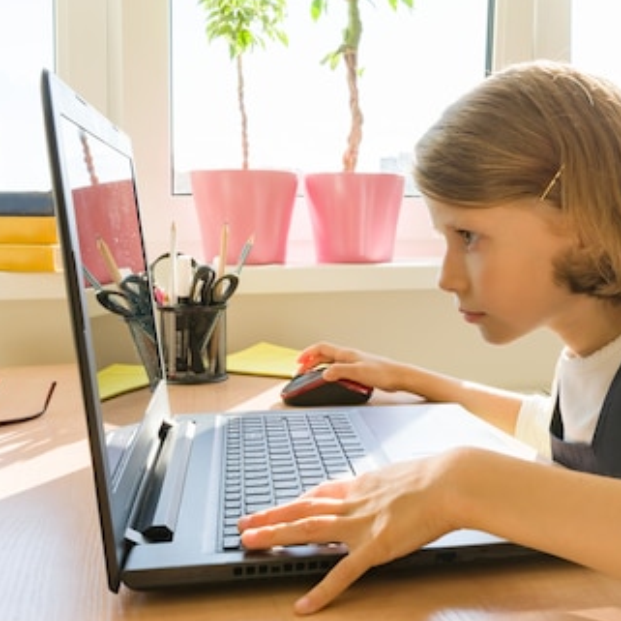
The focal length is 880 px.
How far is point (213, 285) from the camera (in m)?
1.15
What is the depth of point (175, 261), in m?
1.15
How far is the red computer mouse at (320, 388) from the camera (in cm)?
100.2
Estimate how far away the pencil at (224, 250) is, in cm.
118.7
